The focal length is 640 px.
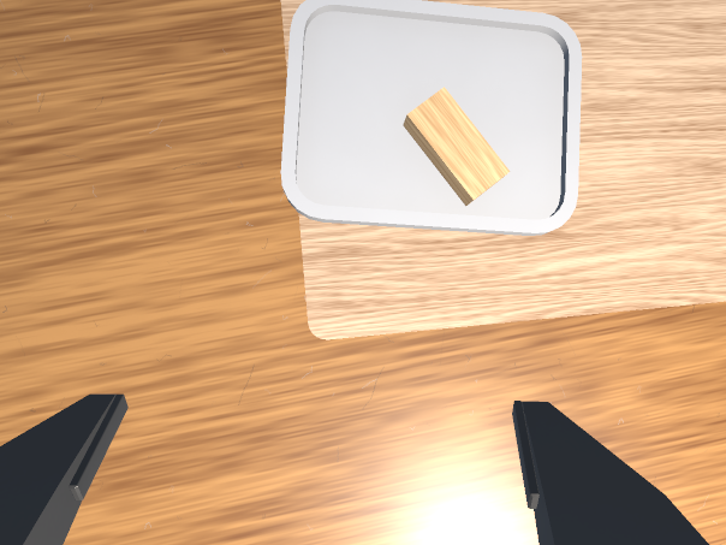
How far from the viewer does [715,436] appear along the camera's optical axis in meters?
0.352

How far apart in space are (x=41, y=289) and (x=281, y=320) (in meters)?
0.123

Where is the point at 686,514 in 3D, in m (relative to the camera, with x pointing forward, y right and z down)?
(0.347, 0.180, 0.134)

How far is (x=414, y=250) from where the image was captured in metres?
0.349

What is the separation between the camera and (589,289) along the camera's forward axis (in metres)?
0.353

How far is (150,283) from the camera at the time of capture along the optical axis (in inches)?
13.47

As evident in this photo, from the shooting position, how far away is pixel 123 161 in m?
0.346

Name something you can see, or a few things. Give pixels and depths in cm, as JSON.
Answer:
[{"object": "tray", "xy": [398, 67], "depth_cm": 35.4}, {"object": "block", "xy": [454, 146], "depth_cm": 33.3}]

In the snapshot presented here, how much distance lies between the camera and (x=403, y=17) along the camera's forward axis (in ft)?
1.167

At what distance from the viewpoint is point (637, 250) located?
35.6 cm

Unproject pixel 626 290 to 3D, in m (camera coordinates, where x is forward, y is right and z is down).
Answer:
(0.354, 0.149, 0.010)

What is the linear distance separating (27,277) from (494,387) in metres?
0.251

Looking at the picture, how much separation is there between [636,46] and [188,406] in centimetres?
32.1

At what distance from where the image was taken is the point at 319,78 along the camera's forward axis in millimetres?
351

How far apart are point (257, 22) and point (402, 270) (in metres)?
0.157
